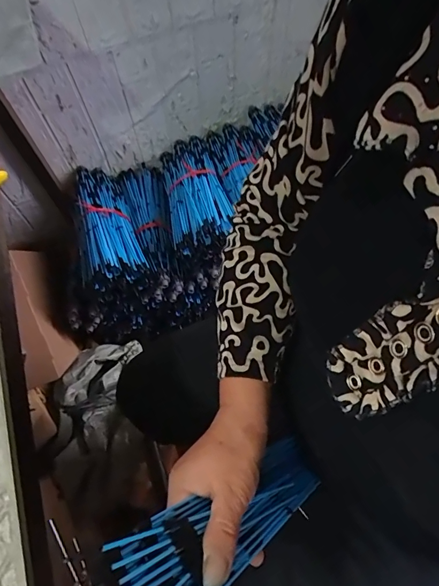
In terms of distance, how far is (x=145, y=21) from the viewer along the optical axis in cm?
62.6

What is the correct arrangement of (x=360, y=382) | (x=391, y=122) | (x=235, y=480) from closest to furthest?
(x=391, y=122)
(x=360, y=382)
(x=235, y=480)

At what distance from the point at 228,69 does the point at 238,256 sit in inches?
22.94

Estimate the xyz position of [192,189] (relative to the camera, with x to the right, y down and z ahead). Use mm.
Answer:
(-54, -204, 753)

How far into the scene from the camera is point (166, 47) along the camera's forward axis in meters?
0.68

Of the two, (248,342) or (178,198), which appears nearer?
(248,342)

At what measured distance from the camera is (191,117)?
32.74 inches

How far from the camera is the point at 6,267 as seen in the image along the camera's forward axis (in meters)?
0.41

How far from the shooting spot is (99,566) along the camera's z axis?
202 mm

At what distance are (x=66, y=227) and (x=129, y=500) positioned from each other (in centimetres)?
68.6

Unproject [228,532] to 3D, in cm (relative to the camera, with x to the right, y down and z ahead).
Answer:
(0.6, 15.6, 24.7)

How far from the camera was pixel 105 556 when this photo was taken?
20.5 centimetres

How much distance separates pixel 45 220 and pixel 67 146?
227 mm

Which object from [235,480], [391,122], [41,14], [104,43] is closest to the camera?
[391,122]

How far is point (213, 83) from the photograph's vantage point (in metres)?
0.78

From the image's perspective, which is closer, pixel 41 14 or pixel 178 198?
pixel 41 14

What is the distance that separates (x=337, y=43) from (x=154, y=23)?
0.56m

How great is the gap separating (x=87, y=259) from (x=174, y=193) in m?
0.23

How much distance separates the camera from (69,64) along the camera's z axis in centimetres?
65.2

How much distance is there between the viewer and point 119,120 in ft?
2.55

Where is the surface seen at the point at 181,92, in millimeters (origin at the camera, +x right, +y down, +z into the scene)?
(-78, -406, 771)

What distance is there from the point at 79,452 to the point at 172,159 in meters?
0.68
